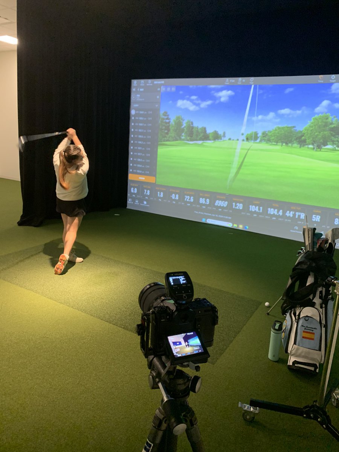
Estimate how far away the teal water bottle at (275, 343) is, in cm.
214.8
